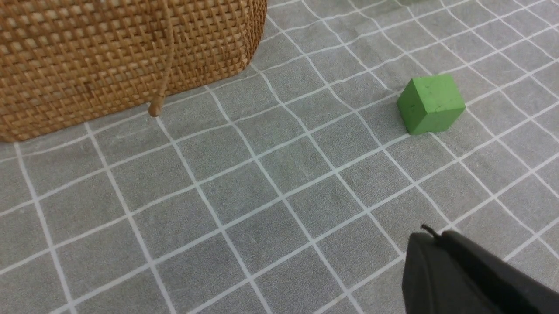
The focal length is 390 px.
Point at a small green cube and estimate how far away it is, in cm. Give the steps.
Position in the image: (431, 106)
Endpoints: (420, 77), (441, 131)
Apparent size = √((441 − 420)² + (131 − 77)²) = 58 px
Actual size ≈ 5.1 cm
Distance from the camera = focal length × actual size / apparent size = 390 × 5.1 / 58 = 34.3 cm
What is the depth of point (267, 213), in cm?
28.2
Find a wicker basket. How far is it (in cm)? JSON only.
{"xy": [96, 52], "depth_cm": 26.2}
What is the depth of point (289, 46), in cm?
39.4
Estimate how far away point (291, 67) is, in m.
0.376
